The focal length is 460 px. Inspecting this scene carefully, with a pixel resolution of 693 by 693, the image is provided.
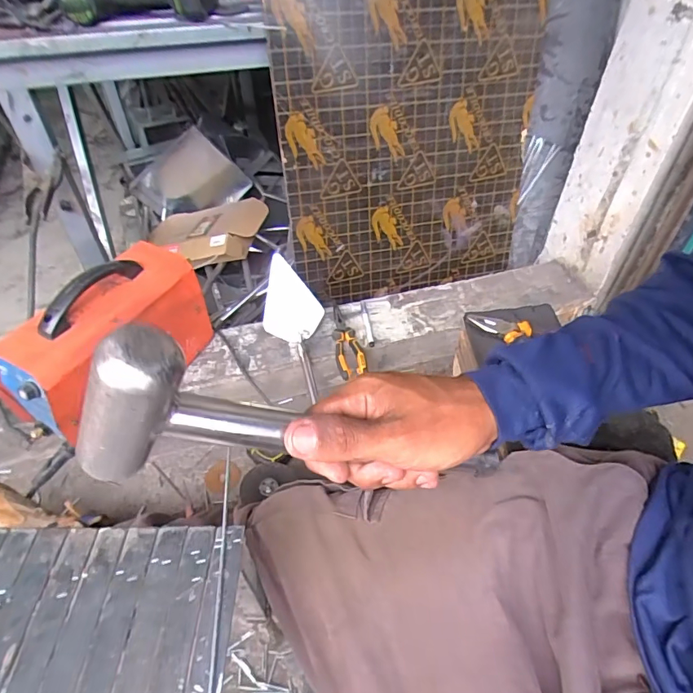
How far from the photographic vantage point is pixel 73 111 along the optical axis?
1.104 m

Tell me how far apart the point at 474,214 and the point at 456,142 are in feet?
0.579

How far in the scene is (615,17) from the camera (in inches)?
38.04

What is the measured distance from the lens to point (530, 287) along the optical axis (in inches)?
42.76

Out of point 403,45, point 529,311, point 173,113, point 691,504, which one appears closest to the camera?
point 691,504

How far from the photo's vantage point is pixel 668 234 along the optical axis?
88.2cm

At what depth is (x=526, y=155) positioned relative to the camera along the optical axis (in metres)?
1.066

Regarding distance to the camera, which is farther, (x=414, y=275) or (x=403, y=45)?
(x=414, y=275)

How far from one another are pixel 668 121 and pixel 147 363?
971mm

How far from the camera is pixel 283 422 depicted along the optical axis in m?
0.264

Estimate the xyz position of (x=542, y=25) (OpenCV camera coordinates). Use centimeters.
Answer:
(38.9, -63.6, 91.8)

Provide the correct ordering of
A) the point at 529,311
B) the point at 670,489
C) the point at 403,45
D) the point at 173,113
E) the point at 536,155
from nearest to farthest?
the point at 670,489, the point at 529,311, the point at 403,45, the point at 536,155, the point at 173,113

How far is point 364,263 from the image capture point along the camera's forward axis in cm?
109.1

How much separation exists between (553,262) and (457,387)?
39.20 inches

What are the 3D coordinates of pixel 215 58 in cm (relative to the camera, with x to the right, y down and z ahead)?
(-22.8, -50.3, 80.8)

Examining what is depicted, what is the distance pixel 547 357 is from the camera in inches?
11.19

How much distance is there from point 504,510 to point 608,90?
0.891 m

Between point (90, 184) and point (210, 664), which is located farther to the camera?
point (90, 184)

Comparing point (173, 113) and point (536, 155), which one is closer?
point (536, 155)

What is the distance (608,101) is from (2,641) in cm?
118.1

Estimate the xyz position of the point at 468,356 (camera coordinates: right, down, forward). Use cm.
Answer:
(18.0, 1.5, 68.2)

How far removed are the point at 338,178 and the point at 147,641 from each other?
0.852 meters

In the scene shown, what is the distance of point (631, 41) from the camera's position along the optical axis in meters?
0.835
